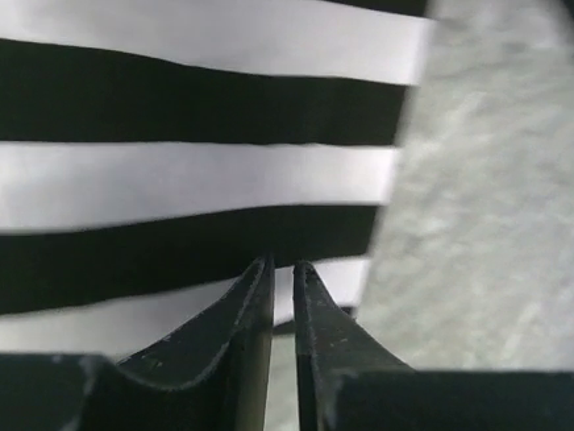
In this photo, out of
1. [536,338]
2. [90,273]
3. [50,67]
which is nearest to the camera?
[50,67]

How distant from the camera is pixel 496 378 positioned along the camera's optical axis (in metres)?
0.033

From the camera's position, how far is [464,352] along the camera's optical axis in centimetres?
29.2

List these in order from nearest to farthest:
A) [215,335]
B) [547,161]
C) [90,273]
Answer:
[215,335]
[90,273]
[547,161]

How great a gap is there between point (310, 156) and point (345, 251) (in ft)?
0.147

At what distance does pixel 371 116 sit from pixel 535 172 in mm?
124

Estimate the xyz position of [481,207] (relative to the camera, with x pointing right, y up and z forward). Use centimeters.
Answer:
(9.1, 0.4, 23.9)

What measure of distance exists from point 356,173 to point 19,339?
0.370 feet

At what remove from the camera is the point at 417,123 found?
0.193 metres

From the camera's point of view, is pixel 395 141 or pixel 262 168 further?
pixel 395 141

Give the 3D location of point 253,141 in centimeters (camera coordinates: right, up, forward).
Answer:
(-1.0, 2.1, 14.9)

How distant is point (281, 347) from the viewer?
0.206 metres

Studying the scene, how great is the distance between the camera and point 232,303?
107 mm

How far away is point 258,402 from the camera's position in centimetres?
12.9

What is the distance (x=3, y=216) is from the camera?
0.119 m

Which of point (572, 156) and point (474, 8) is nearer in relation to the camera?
point (474, 8)

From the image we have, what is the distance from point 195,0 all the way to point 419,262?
6.08 inches

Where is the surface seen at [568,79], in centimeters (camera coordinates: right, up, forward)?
(13.0, 6.3, 23.2)

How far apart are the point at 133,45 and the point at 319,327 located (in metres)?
0.077

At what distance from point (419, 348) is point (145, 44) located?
206mm

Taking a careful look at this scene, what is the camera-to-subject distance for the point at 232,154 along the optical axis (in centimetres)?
14.7

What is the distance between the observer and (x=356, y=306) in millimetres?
217
